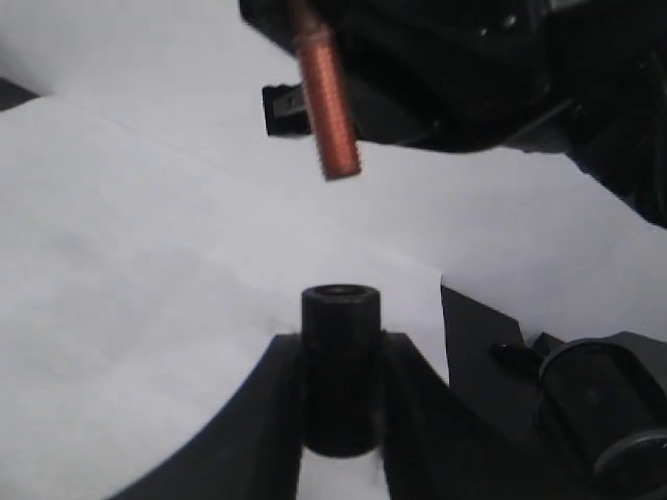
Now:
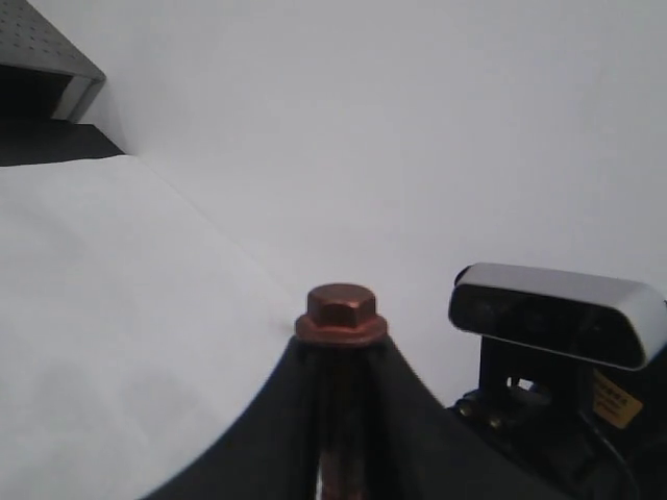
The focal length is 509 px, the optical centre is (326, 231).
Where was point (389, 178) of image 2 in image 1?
hidden
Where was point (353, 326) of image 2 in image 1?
moved
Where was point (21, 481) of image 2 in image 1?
out of view
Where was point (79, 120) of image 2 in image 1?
out of view
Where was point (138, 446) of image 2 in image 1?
[95, 369]
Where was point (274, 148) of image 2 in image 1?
[183, 40]
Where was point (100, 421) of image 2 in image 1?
[48, 357]
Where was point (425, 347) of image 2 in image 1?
[403, 200]
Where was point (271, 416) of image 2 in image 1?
on the gripper
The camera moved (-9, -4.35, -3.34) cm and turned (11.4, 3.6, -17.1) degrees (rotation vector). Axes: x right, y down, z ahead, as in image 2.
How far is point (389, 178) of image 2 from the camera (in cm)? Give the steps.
Match in image 1: hidden, so can't triangulate
Depth by eye ~ 67.9 cm
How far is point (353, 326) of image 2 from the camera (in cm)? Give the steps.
Match in image 1: it moved, so can't triangulate
Depth by eye ~ 11.0 cm
